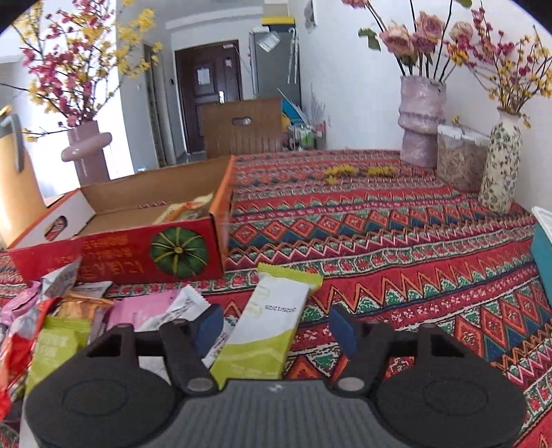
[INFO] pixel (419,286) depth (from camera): 8.7 inches.
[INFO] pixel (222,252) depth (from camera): 9.7 inches.
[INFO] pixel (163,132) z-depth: 131.0 inches.
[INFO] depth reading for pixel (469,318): 6.9 inches.
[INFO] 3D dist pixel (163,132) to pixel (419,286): 158.8 inches.
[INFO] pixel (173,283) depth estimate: 9.8 inches.
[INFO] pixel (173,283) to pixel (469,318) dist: 11.4 inches.
